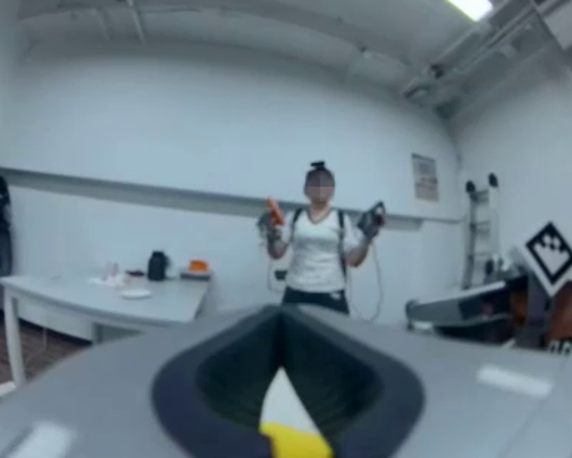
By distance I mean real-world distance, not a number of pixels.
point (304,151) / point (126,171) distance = 1.59 m
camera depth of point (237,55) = 1.87 m
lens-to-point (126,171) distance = 1.57 m
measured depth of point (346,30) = 1.69 m
